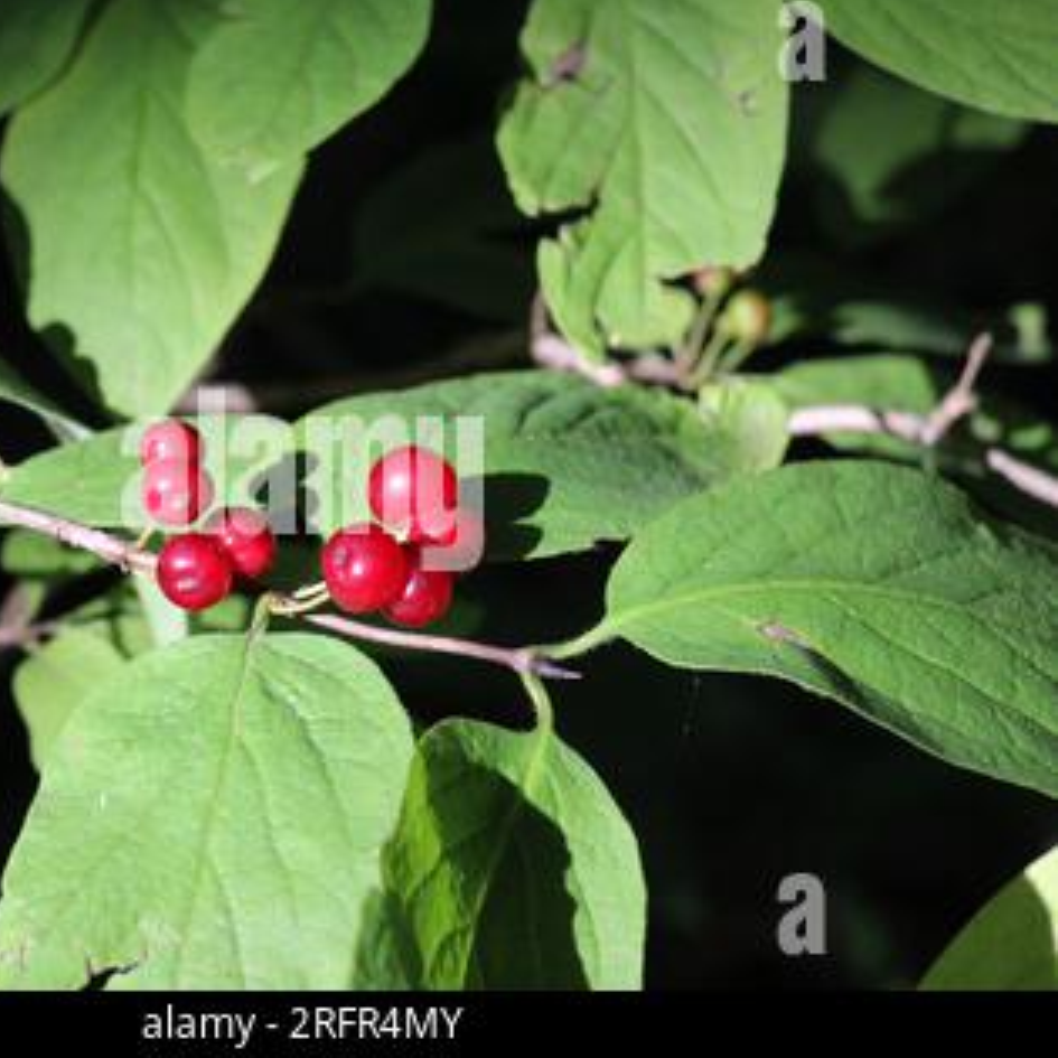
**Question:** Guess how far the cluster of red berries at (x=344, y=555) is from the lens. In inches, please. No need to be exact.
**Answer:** 8 in

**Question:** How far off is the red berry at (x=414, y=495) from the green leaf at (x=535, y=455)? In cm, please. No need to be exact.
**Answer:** 2 cm

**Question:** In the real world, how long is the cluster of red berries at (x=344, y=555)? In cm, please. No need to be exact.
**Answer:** 3 cm

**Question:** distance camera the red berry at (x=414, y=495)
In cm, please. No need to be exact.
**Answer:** 20 cm

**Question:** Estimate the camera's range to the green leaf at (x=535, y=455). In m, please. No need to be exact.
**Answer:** 0.22 m

